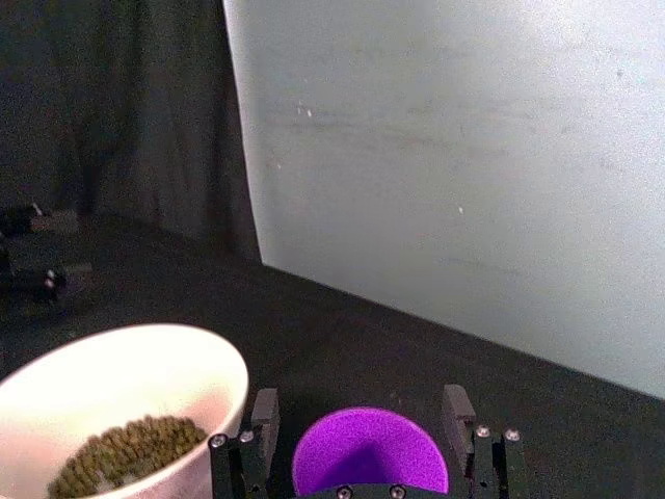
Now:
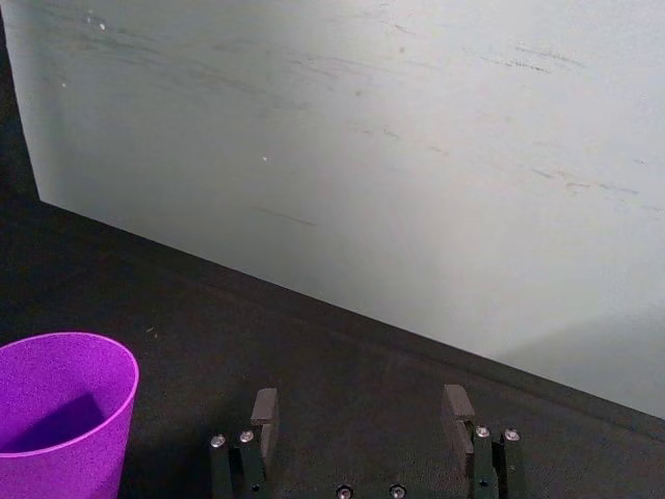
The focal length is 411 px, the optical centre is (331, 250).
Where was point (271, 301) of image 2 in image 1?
[504, 364]
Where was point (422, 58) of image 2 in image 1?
[648, 77]
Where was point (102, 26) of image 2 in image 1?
[309, 113]
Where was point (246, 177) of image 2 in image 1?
[442, 229]
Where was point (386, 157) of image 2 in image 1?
[605, 193]
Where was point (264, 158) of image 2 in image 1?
[460, 209]
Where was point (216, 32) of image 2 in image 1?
[407, 98]
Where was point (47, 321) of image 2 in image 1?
[304, 380]
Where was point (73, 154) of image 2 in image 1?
[286, 222]
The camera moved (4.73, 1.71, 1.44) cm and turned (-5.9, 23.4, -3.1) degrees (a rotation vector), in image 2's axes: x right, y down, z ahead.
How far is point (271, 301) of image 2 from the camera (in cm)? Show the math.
Match in image 1: (504, 364)
Lens distortion: small
With the camera's turn undone = (504, 364) rotated by (5.9, -23.4, 3.1) degrees = (321, 316)
Parallax in x = 321 − 271 = 50 px
Pixels from centre = 321 − 331 = -10 px
Depth = (focal length × move right − pixels from centre × move ahead) / parallax = (411 × 4.73 − (-10) × 1.44) / 50 = (1944.03 − (-14.4)) / 50 = 1958.43 / 50 = 39.2 cm
